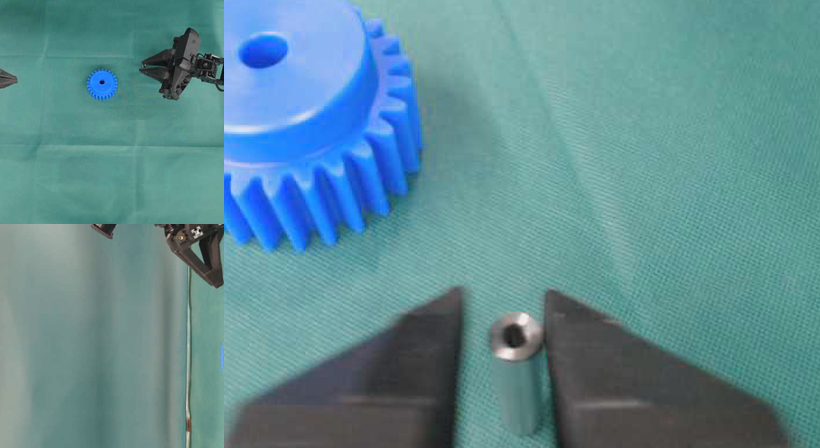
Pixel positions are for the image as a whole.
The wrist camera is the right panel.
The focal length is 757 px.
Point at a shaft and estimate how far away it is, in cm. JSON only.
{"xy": [518, 373], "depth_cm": 15.9}
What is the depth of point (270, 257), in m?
0.229
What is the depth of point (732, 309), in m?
0.214
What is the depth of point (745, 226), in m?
0.229
